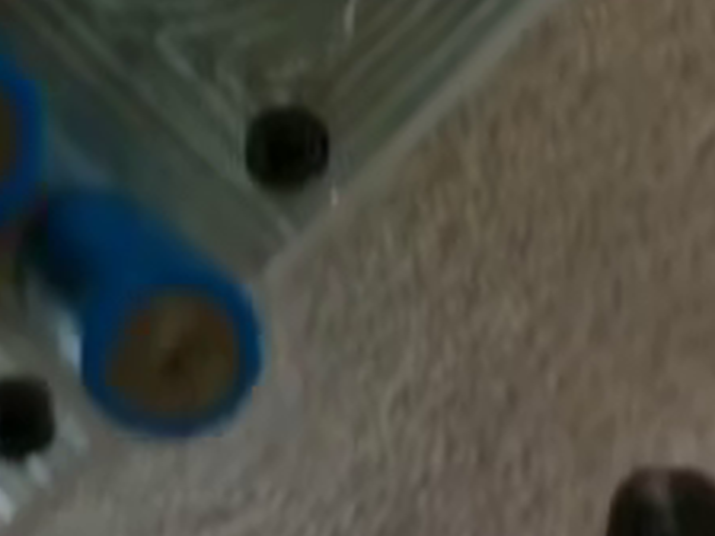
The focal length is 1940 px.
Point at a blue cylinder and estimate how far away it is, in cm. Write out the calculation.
Position in the image: (161, 333)
Edge pixels: (83, 379), (191, 244)
Size in the image = sqrt((191 - 83)^2 + (379 - 244)^2) = 173 px
True size ≈ 1.7 cm
Depth = focal length * true size / size in the image = 1940 * 1.7 / 173 = 19.1 cm
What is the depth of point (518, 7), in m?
0.238
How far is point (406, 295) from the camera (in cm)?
29.8
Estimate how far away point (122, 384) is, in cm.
18.3
